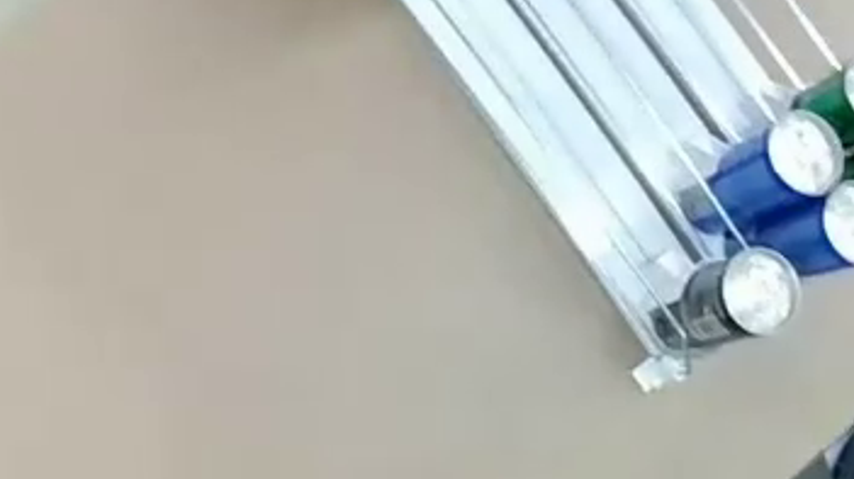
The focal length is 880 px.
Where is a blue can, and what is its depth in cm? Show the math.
Location: (774, 173)
Edge pixels: (742, 143), (785, 214)
Apparent size = sqrt((785 - 742)**2 + (214 - 143)**2) = 83 px
True size ~ 5.1 cm
Depth = focal length * true size / apparent size = 880 * 5.1 / 83 = 54.1 cm
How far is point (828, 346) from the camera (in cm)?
64.6
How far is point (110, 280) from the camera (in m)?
0.545
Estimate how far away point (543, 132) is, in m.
0.610
